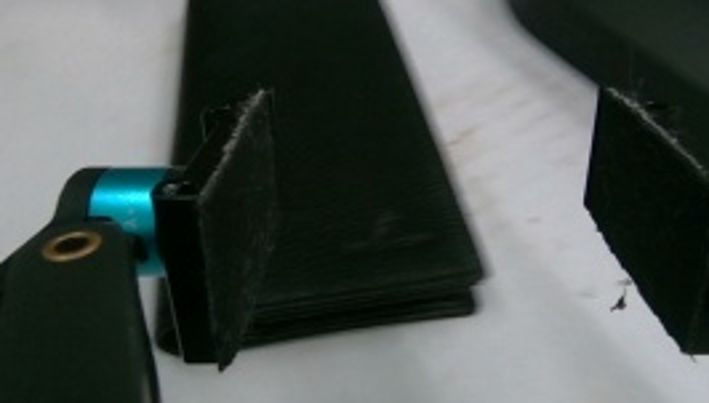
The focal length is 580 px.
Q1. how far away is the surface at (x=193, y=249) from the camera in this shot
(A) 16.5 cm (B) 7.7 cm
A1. B

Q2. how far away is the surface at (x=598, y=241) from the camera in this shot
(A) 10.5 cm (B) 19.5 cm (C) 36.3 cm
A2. B

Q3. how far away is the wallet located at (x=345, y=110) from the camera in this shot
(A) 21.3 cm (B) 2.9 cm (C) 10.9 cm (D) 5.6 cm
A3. A

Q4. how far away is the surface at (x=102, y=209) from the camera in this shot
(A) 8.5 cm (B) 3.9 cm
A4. A

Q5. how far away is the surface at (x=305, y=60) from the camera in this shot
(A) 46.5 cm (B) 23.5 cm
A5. B

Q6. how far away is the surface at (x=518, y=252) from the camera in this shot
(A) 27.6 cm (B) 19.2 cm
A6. B

